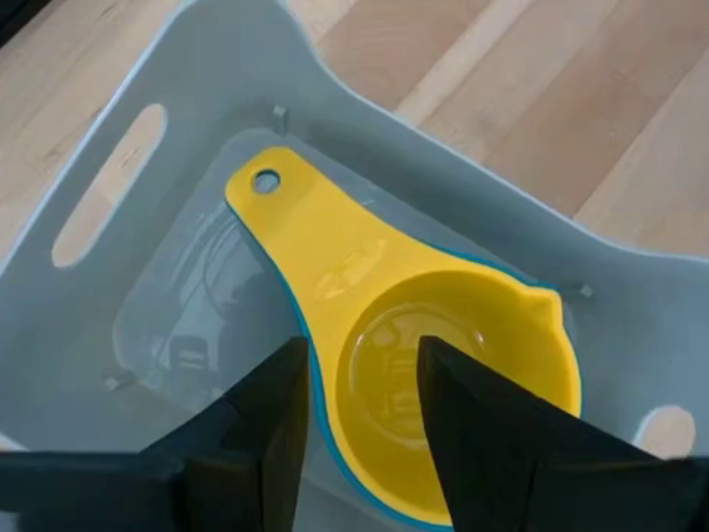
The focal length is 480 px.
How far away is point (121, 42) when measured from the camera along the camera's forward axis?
0.202 m

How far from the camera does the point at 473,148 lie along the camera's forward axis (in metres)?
0.224

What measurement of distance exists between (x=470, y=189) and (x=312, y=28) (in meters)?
0.109

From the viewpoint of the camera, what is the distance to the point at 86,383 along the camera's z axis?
0.164 metres

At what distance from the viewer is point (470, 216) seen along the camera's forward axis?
0.197 metres

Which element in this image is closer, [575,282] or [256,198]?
[256,198]

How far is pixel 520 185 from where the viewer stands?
22.5 cm

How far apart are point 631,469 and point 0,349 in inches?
5.72

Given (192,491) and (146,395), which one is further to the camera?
(146,395)

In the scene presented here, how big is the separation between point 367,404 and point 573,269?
0.094 m

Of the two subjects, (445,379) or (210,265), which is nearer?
(445,379)

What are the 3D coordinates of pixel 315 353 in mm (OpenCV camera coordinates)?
(-12, 28, 149)

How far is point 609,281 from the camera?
7.34 inches

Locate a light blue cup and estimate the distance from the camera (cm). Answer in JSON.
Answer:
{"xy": [322, 420], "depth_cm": 14.6}

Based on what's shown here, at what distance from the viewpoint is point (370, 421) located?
172mm

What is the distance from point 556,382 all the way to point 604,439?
101 millimetres

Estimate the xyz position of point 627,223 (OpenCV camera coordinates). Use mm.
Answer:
(126, -20, 232)

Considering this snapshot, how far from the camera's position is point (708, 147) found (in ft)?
0.798
